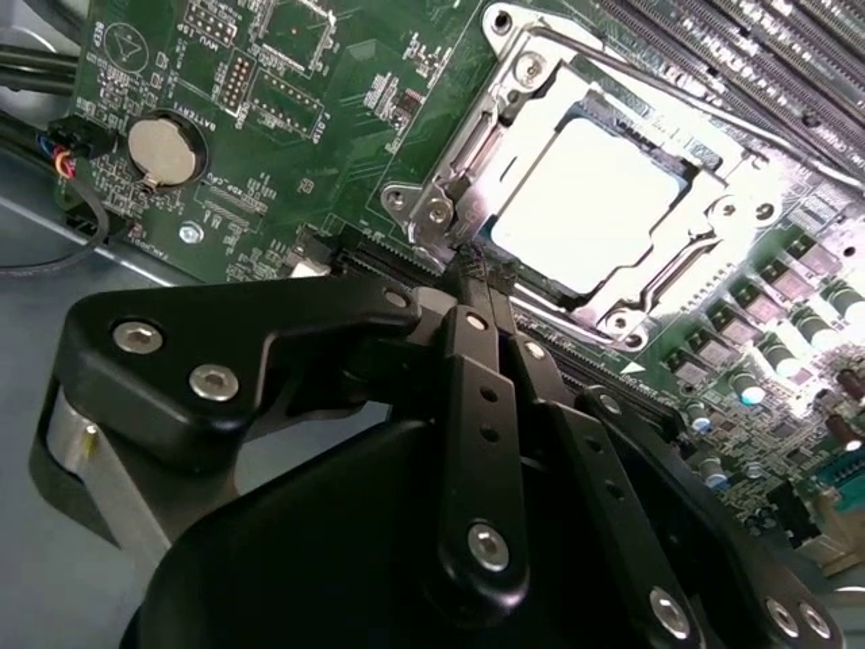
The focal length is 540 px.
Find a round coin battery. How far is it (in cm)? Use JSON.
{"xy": [162, 146], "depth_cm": 15.5}
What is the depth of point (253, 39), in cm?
14.3
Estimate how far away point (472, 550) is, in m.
0.061
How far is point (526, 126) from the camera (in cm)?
14.3
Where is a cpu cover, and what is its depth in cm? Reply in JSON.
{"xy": [530, 142], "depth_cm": 14.5}
